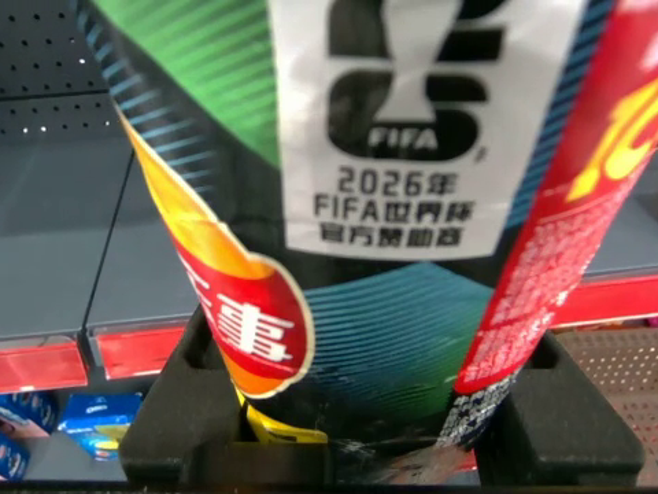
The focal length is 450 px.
[request] What's the depth to point <43, 100>?
(1) 829 mm
(2) 476 mm
[reply] 2
[request] Tell which is farther away: point <129, 361> or point <82, 93>.
(1) point <129, 361>
(2) point <82, 93>
[reply] 2
[request] Find the depth of point <125, 168>.
(1) 3457 mm
(2) 1780 mm
(3) 472 mm
(4) 916 mm
[reply] 3
[request] the camera and point <71, 196> less than 860 mm apart?
(1) Yes
(2) No
[reply] 1
